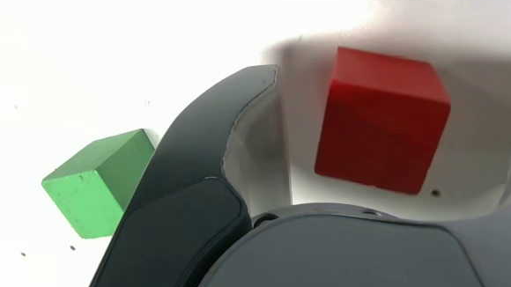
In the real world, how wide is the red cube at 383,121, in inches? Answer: 1.5
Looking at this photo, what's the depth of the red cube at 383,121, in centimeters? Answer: 11.5
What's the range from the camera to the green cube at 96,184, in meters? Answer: 0.165
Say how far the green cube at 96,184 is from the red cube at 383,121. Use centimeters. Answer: 13.7
